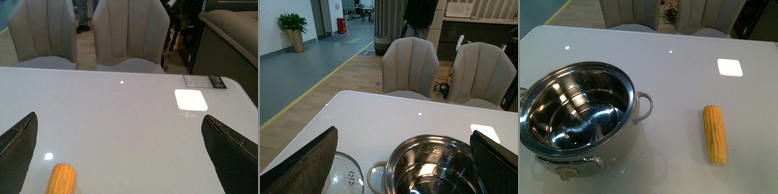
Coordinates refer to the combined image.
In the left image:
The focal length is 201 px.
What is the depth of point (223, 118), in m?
0.587
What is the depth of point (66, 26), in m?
1.151
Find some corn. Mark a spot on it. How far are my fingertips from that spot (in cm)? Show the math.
Where the fingertips would meet: pixel (118, 120), depth ≈ 10.0 cm
Corn: pixel (61, 179), depth ≈ 37.0 cm
Forward = object depth - fingertip depth = 37.0 - 10.0 = 27.0 cm
Right of the fingertips ≈ -8.5 cm
Down from the fingertips ≈ 17.1 cm
Total distance = √(forward² + right² + down²) = √(27.0² + (-8.5)² + 17.1²) = 33.1 cm
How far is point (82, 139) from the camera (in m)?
0.523
